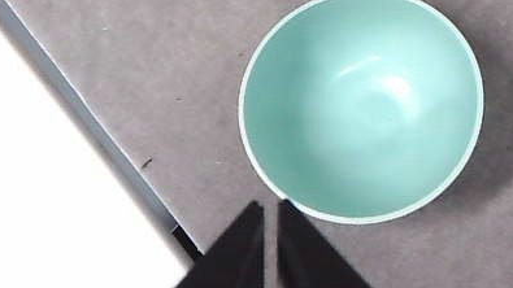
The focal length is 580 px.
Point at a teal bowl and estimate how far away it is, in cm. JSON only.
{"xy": [362, 87], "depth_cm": 33.9}
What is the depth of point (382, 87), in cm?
33.5
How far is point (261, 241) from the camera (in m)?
0.11
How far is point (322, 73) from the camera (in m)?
0.34
